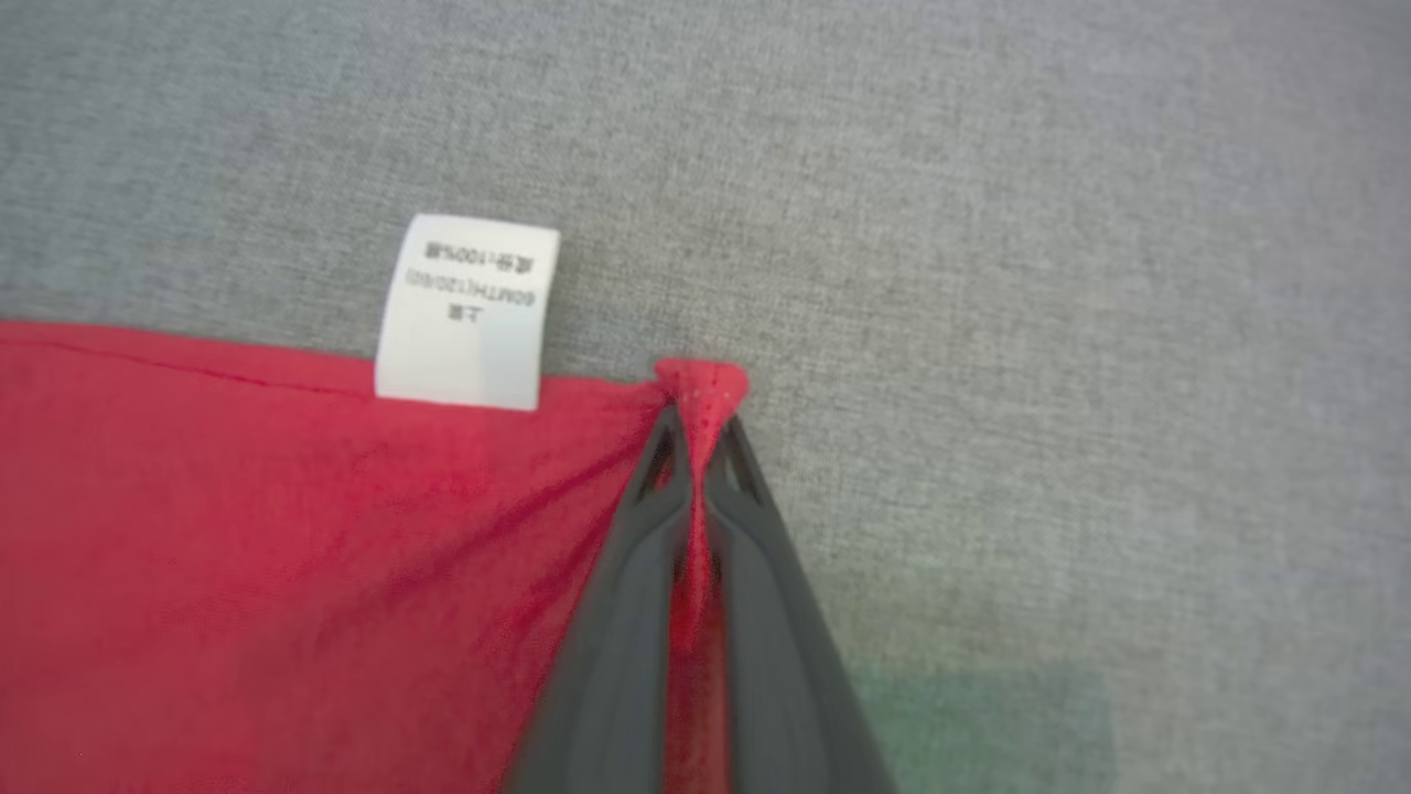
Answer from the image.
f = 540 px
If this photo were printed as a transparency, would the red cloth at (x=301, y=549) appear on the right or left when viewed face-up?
left

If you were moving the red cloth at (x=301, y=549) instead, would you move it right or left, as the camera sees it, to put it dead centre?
right

